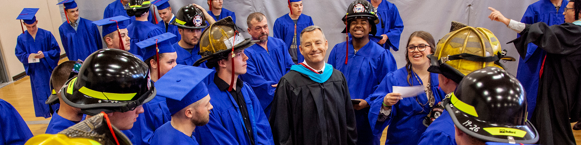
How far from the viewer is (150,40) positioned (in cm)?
294

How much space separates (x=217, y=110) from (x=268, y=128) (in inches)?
16.0

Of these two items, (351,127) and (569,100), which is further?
(569,100)

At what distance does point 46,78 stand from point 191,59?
3.06 meters

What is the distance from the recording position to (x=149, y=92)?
5.37 ft

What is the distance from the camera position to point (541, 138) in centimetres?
342

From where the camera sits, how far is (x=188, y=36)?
3.76 metres

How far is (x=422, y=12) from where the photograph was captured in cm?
587

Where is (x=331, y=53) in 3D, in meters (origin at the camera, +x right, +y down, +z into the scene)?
(0.44, -0.21, 3.62)

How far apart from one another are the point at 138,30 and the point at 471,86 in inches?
178

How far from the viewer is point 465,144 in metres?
1.27

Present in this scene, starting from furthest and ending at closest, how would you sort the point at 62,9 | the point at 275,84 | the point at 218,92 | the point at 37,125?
the point at 62,9, the point at 37,125, the point at 275,84, the point at 218,92

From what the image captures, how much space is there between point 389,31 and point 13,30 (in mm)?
8502

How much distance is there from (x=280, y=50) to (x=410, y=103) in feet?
5.69

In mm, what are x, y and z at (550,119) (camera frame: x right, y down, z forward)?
(2680, 486, 3441)

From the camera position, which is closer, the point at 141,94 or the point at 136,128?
the point at 141,94

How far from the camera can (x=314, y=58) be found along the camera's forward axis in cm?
240

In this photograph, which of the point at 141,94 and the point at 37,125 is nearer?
the point at 141,94

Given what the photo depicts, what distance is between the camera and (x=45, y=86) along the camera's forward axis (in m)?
5.14

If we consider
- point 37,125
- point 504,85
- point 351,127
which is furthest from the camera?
point 37,125

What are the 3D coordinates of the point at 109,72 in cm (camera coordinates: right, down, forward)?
(-80, 0, 147)

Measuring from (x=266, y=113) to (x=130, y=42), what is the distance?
249 cm

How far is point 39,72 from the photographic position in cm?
513
